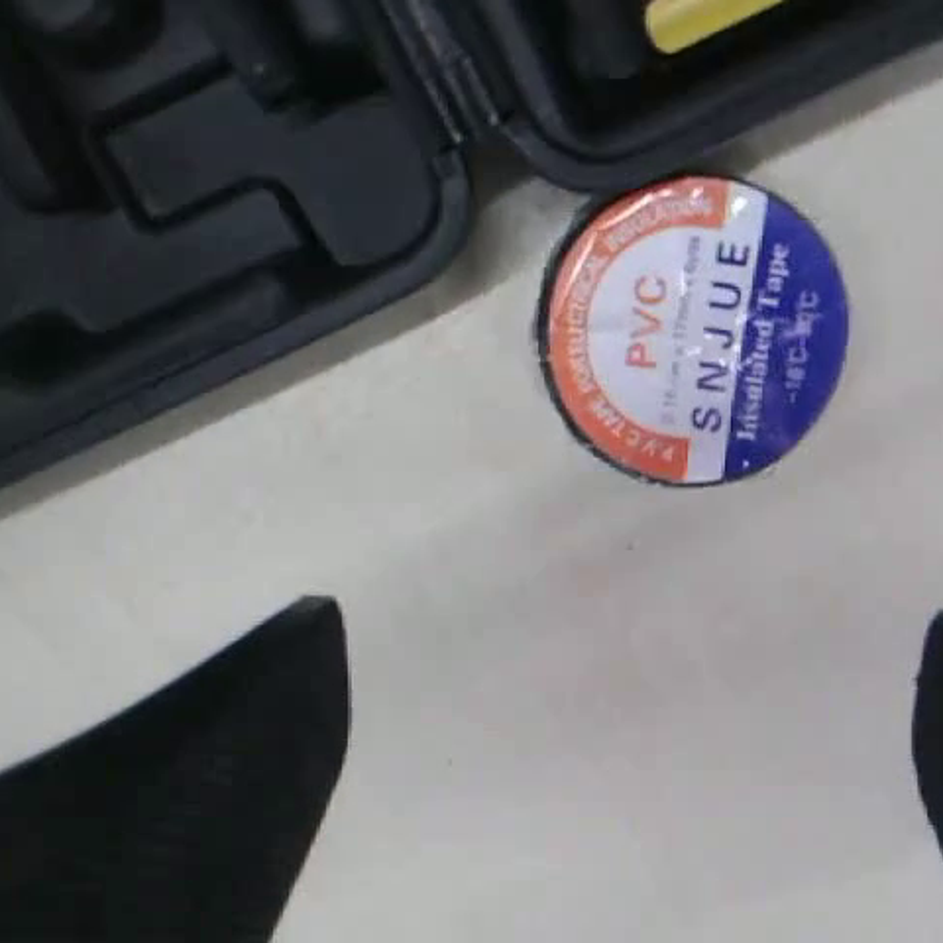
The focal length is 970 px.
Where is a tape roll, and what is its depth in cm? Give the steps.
Position in the image: (692, 323)
Edge pixels: (551, 390), (839, 274)
Span in pixels = √((839 − 551)² + (390 − 274)²) = 310 px
Real span ≈ 5.1 cm
Depth = focal length × real span ÷ span in pixels = 970 × 5.1 ÷ 310 = 16.0 cm
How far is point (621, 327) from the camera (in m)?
0.161
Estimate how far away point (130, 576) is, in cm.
18.5
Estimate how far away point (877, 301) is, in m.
0.178
